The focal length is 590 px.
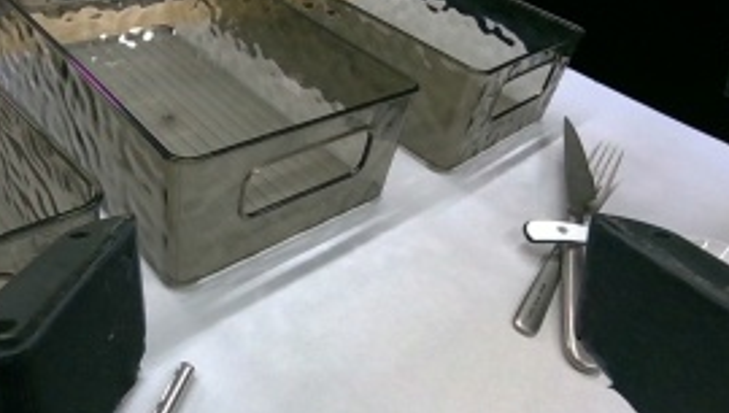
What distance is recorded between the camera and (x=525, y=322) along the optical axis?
305mm

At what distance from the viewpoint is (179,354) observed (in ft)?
0.808

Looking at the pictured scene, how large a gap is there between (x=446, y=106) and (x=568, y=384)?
0.591ft

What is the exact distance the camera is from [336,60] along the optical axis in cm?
35.9

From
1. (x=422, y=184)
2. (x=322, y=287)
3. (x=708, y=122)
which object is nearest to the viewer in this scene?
(x=322, y=287)

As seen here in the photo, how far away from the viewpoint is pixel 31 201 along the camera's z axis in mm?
256

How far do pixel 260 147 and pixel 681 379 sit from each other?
0.195m

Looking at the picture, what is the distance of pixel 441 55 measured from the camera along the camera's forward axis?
365 millimetres

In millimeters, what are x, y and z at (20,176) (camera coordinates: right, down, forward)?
(-157, -14, 254)

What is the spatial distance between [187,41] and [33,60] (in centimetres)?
17.5

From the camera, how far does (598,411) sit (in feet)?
0.906

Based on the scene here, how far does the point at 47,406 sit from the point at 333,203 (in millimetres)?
265

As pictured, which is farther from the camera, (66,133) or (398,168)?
(398,168)

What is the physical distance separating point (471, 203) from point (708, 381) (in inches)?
12.06

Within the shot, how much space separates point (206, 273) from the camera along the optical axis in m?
0.279

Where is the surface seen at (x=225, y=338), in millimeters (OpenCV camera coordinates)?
(-63, 59, 258)

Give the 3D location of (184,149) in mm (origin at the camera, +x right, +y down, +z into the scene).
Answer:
(-111, -35, 355)

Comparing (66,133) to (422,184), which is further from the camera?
(422,184)

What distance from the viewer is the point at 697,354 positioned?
7.7 cm

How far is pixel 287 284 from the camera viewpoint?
0.957ft

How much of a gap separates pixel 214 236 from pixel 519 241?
0.619ft

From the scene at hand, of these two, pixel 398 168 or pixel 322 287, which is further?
pixel 398 168

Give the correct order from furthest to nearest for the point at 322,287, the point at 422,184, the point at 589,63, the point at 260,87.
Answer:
the point at 589,63 > the point at 260,87 > the point at 422,184 > the point at 322,287
